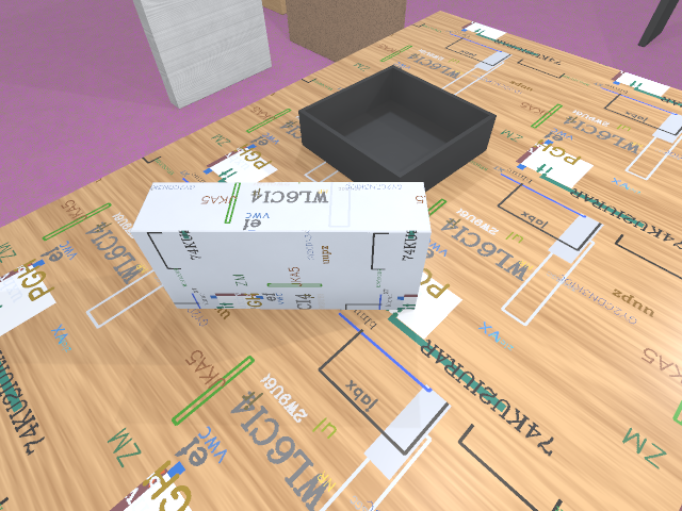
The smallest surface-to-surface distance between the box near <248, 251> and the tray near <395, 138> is 6.7 cm.
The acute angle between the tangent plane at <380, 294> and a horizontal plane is 90 degrees.
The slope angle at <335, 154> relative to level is 90 degrees.
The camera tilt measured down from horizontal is 51 degrees.
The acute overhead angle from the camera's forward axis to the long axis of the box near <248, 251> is 87 degrees.
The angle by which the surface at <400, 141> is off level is 0 degrees.
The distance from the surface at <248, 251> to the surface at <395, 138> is 28.3 cm.
